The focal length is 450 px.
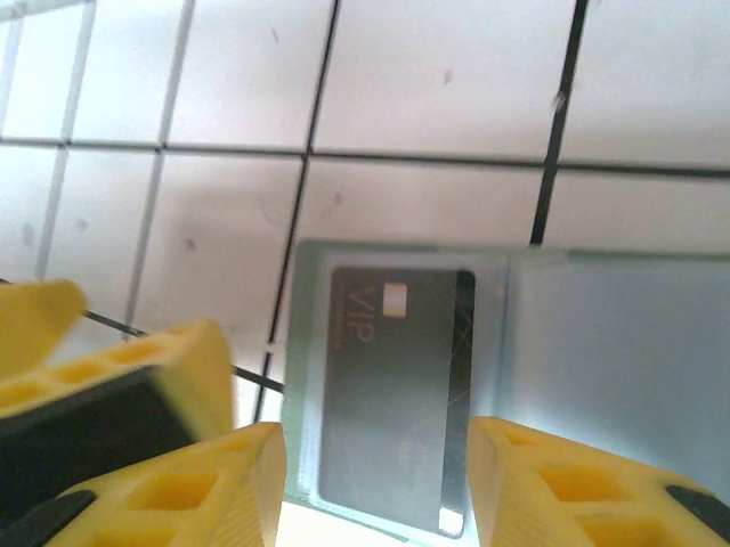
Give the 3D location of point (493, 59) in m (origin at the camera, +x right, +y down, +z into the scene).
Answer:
(0.046, -0.077, 0.158)

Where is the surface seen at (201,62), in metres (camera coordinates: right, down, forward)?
(-0.085, -0.113, 0.234)

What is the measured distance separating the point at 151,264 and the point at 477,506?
0.690 ft

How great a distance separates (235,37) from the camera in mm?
223

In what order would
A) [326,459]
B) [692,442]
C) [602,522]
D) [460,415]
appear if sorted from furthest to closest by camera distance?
[326,459] > [460,415] > [692,442] > [602,522]

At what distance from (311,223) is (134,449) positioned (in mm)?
121

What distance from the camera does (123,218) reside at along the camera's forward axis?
25.5cm

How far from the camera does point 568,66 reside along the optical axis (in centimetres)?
14.6

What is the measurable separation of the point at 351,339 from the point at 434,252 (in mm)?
45

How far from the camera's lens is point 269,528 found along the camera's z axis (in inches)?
3.25

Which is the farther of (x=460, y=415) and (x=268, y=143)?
(x=268, y=143)

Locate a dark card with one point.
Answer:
(392, 399)

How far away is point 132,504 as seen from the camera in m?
0.06

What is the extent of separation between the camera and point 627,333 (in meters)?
0.13

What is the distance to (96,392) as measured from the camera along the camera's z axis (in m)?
0.08

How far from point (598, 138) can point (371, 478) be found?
0.14 m

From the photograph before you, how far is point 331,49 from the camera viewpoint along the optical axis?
19.3cm

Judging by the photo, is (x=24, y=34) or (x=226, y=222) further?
(x=24, y=34)
